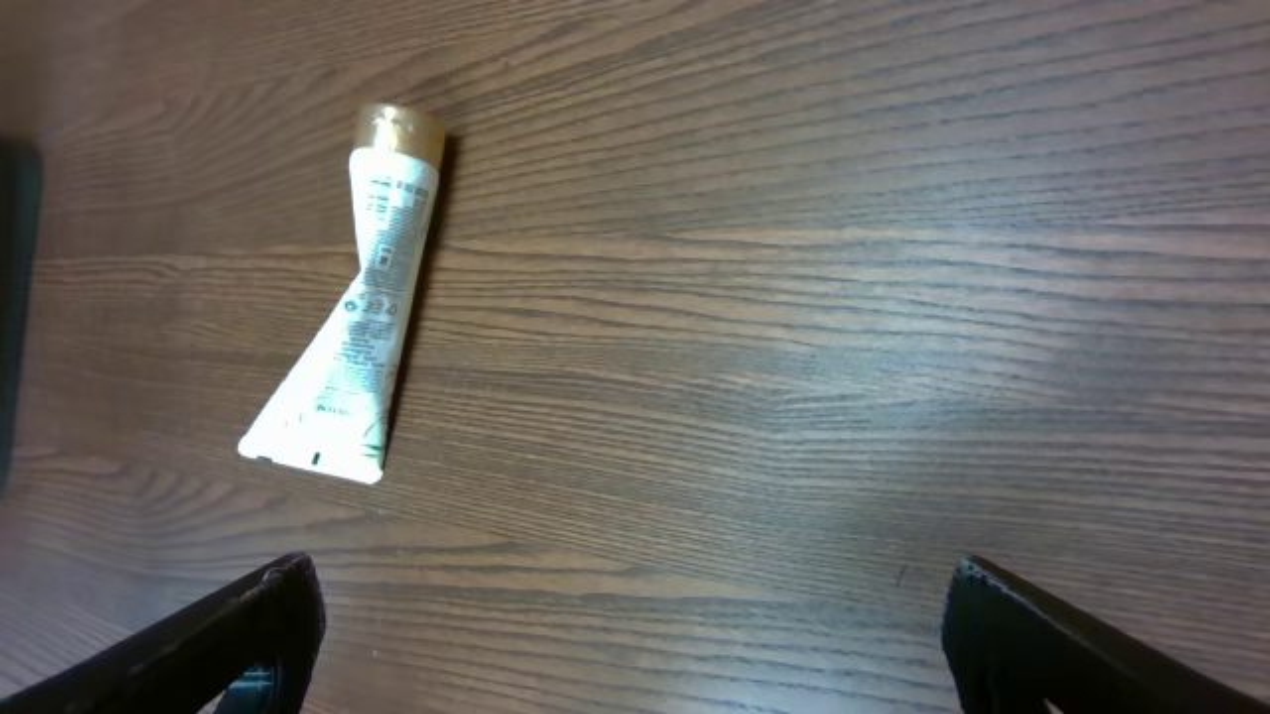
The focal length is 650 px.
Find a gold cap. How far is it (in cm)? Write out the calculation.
Location: (399, 129)
Opposite edges: (358, 122), (443, 143)
Apparent size = √((443 - 358)² + (143 - 122)²) = 88 px
Actual size ≈ 4.6 cm
Depth = focal length × actual size / apparent size = 650 × 4.6 / 88 = 34.0 cm
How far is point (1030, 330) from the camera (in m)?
0.253
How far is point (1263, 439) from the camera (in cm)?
22.2
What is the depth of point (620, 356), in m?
0.325
